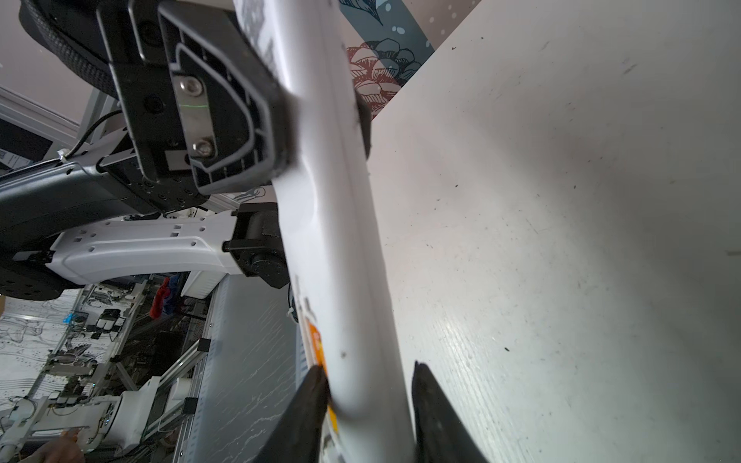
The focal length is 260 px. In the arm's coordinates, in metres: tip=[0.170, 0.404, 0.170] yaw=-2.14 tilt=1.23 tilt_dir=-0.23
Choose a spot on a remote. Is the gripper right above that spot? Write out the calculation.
Remote: pixel (340, 240)
Going straight down, the gripper lands at: (515, 401)
Error right in the picture ≈ 0.033 m (measured parallel to the ground, though from here the point appears left of the landing spot)
Error up in the picture ≈ 0.020 m
Picture right, in the arm's axes = (cos(yaw), sin(yaw)) = (cos(-2.14), sin(-2.14)) = (-0.539, -0.842)
Picture up, in the arm's axes = (-sin(yaw), cos(yaw)) = (0.842, -0.539)
Move = error right × picture right + error up × picture up = 0.033 × (-0.539, -0.842) + 0.020 × (0.842, -0.539) = (-0.001, -0.039) m
Target = tip + move = (0.170, 0.404) + (-0.001, -0.039) = (0.169, 0.365) m
Length of the move = √((-0.001)² + (-0.039)²) = 0.039 m
Lined up (within 0.02 m)? 0.039 ≥ 0.02, so no
